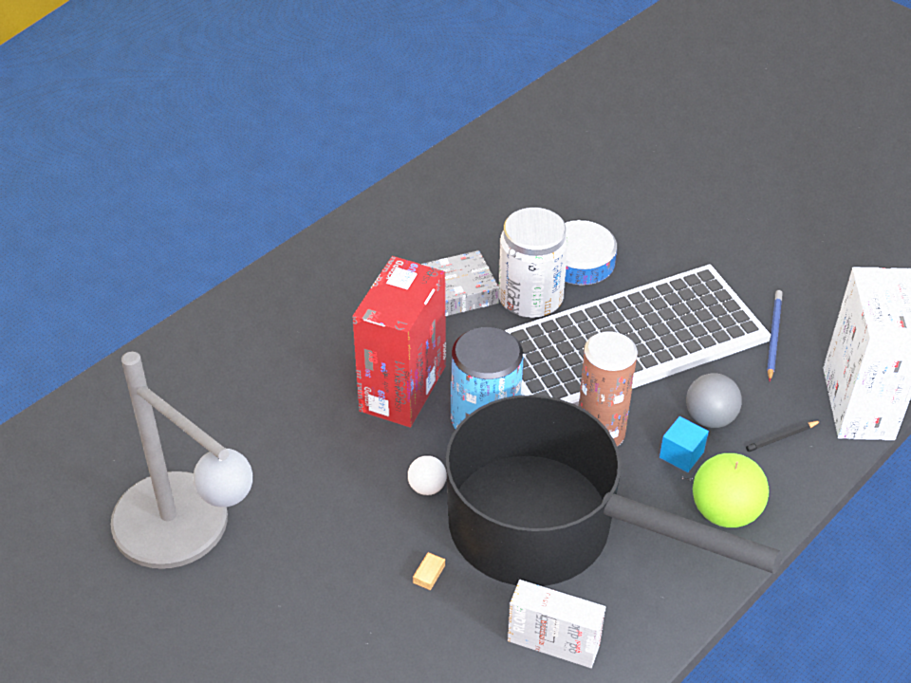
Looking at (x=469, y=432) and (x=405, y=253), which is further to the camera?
(x=405, y=253)

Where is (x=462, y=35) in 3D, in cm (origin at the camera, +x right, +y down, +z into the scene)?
(1.9, -82.2, 364.7)

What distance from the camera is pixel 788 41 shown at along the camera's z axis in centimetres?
199.2

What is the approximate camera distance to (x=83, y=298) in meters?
2.934

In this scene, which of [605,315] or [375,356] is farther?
[605,315]

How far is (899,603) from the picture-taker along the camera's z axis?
240.5 centimetres

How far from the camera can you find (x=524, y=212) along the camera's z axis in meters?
1.549

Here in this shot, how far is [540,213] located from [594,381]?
0.846 ft

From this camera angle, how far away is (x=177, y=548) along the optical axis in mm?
1341

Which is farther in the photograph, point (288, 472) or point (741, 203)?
point (741, 203)

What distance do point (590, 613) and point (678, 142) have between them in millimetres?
803

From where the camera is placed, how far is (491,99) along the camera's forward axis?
3447 millimetres

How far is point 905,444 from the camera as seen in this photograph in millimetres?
2661

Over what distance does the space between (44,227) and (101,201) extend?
145 millimetres

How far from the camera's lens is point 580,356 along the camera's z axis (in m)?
1.527

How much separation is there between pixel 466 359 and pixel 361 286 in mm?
279

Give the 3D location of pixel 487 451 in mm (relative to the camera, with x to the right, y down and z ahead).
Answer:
(33, 114, 1414)
